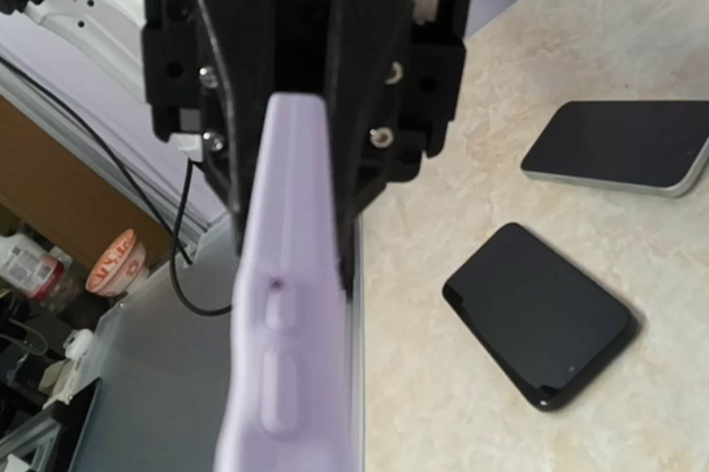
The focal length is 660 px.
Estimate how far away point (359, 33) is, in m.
0.163
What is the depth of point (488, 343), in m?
0.379
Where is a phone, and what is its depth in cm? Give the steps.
Position in the image: (548, 324)
Edges: (493, 356), (578, 271)
Span in pixels = √((578 - 493)² + (356 - 271)²) = 120 px
Physical span ≈ 7.0 cm
Depth = focal length · physical span / span in pixels = 660 · 7.0 / 120 = 38.5 cm
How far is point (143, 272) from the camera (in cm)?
97.3
